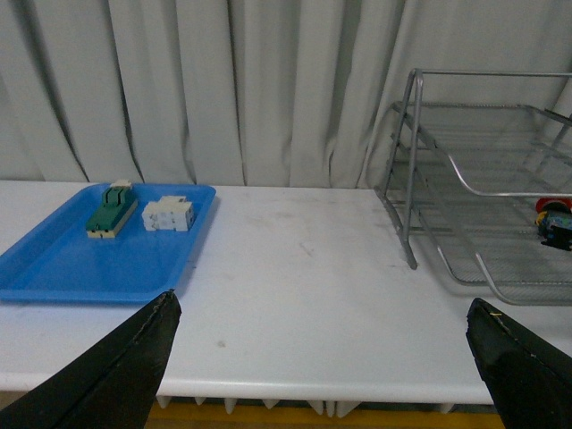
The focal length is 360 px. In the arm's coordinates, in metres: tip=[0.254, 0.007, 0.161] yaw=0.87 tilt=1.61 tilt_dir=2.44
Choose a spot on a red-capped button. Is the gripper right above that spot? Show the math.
Red-capped button: pixel (554, 222)
Going straight down, the gripper lands: below the picture
Gap right in the picture ≈ 0.315 m
Gap up in the picture ≈ 0.293 m
Picture right, in the arm's axes = (cos(yaw), sin(yaw)) = (cos(0.87), sin(0.87)) = (0.645, 0.764)
Picture up, in the arm's axes = (-sin(yaw), cos(yaw)) = (-0.764, 0.645)
Move = gap right × picture right + gap up × picture up = 0.315 × (0.645, 0.764) + 0.293 × (-0.764, 0.645) = (-0.021, 0.430) m
Goal = tip + move = (0.254, 0.007) + (-0.021, 0.430) = (0.233, 0.437) m
Length of the move = √((-0.021)² + 0.430²) = 0.431 m
Lined up (within 0.02 m)? 0.431 ≥ 0.02, so no
